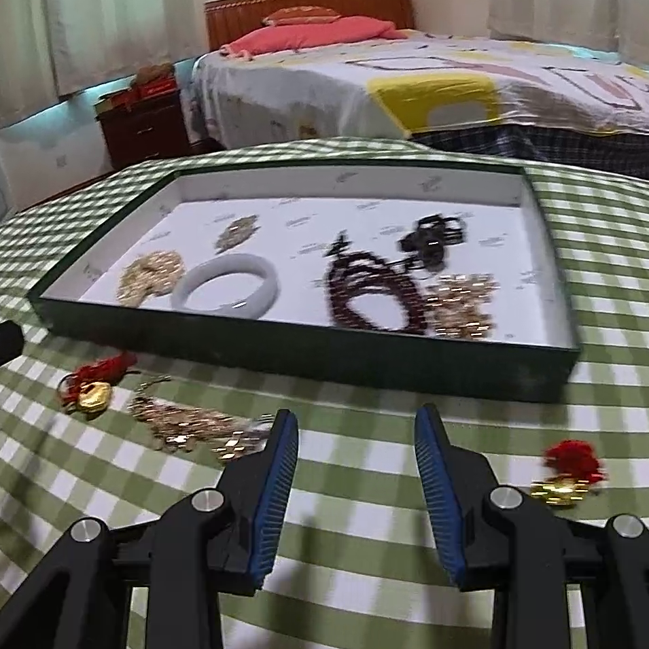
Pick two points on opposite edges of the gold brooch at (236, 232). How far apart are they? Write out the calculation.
Actual span ≈ 3.6 cm
Opposite edges: (215, 243), (256, 223)
Span in the image = √((256 − 215)² + (243 − 223)²) = 46 px
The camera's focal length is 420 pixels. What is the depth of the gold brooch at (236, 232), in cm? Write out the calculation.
Depth = focal length × actual span / span in the image = 420 × 3.6 / 46 = 32.9 cm
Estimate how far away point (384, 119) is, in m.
0.515
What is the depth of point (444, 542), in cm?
7.6
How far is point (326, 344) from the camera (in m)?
0.177
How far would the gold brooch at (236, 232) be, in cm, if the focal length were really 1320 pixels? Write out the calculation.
Depth = focal length × actual span / span in the image = 1320 × 3.6 / 46 = 103.3 cm
